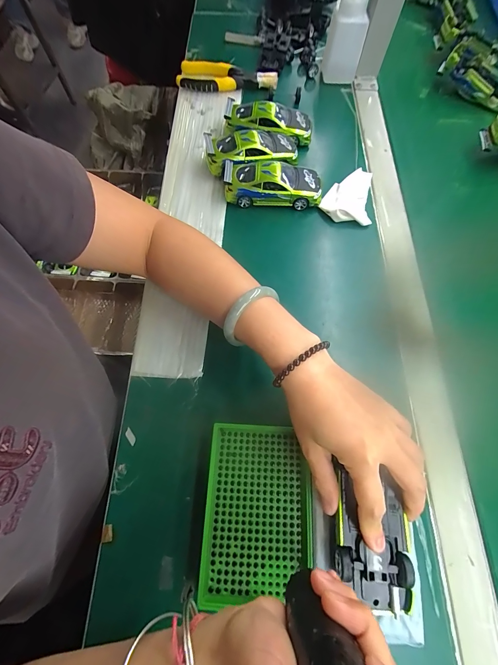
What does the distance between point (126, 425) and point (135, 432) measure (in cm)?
1.2

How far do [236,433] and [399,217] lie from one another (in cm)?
35.1

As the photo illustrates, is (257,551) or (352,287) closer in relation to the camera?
(257,551)

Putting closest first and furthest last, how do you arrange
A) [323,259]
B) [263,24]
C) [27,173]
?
[27,173] → [323,259] → [263,24]

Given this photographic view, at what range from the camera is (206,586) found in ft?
0.774

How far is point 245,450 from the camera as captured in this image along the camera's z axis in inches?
10.82

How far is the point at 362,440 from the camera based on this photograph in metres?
0.202

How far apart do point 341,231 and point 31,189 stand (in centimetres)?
33.6

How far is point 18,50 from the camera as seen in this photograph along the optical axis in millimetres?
1690

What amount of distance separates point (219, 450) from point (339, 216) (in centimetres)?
32.4

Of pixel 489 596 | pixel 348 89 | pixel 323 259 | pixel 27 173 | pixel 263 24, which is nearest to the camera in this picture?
pixel 27 173

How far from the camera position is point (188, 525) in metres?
0.261

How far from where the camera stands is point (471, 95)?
493 mm

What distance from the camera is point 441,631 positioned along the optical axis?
9.30 inches

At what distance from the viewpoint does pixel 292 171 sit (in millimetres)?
391

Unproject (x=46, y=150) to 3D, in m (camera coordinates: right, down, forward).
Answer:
(-0.158, -0.142, 0.225)

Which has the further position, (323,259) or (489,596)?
(323,259)

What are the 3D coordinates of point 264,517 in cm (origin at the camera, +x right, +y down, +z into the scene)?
(1.4, 16.3, 25.5)

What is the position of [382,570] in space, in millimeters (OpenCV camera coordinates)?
(97, 173, 211)

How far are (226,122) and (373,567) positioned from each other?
54.6 centimetres

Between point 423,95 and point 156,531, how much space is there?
835 mm

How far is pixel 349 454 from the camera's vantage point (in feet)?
0.654

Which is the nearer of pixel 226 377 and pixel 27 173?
pixel 27 173
